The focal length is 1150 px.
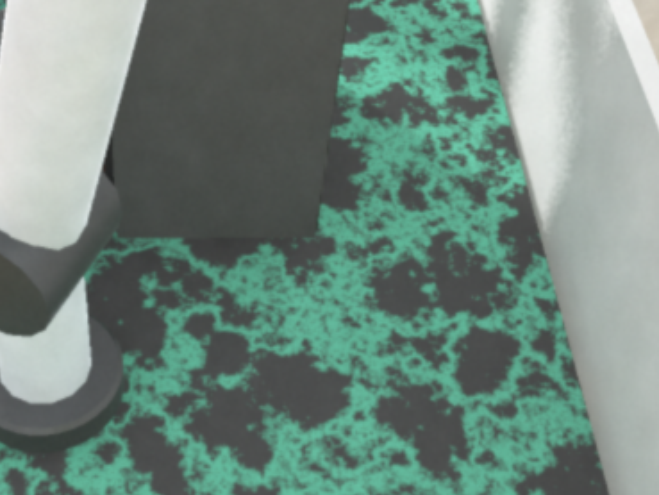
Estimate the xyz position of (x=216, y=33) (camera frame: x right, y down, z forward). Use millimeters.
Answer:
(-89, -170, 903)

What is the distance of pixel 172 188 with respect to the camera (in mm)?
1033

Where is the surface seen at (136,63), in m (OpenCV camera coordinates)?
(-0.156, -0.149, 0.918)

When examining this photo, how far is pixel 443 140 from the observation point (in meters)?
1.211

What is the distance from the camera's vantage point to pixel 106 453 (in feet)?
3.051

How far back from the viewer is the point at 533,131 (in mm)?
1186

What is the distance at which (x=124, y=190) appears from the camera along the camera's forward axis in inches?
40.50

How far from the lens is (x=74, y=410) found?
0.912m

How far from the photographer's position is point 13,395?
914mm

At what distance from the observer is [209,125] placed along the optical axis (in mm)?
979

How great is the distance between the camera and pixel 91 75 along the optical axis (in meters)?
0.637
